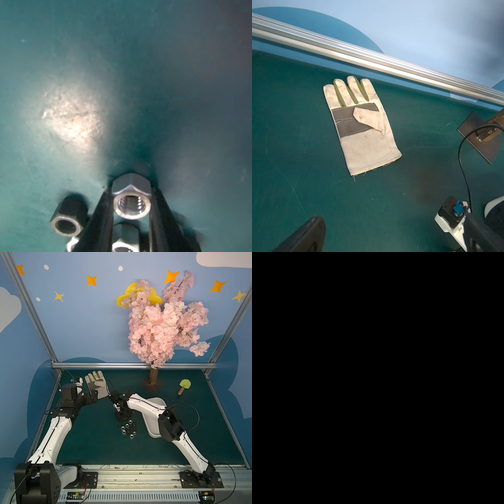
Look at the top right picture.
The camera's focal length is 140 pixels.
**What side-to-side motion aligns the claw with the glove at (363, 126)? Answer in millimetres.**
75 millimetres to the left

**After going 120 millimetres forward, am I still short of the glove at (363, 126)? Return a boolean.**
true

